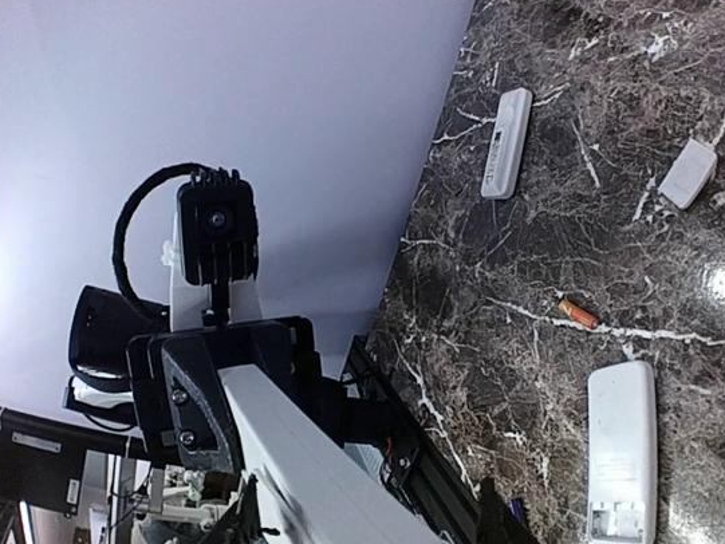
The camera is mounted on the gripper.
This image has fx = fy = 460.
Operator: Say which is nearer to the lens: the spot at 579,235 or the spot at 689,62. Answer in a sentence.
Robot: Looking at the spot at 579,235 and the spot at 689,62, what sits nearer the lens is the spot at 689,62.
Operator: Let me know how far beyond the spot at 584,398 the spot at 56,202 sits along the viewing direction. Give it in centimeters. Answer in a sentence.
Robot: The depth of the spot at 56,202 minus the depth of the spot at 584,398 comes out to 26.4 cm.
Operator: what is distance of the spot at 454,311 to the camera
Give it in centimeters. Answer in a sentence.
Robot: The camera sees the spot at 454,311 at a depth of 53.3 cm.
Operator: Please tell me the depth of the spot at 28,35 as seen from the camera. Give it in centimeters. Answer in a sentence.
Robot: The distance from the camera to the spot at 28,35 is 51.0 cm.
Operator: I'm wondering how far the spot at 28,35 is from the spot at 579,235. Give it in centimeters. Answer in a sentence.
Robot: The spot at 579,235 and the spot at 28,35 are 78.7 cm apart.
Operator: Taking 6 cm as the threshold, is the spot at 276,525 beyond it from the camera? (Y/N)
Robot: Y
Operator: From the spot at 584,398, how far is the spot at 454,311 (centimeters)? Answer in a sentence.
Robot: The spot at 584,398 and the spot at 454,311 are 22.4 cm apart.
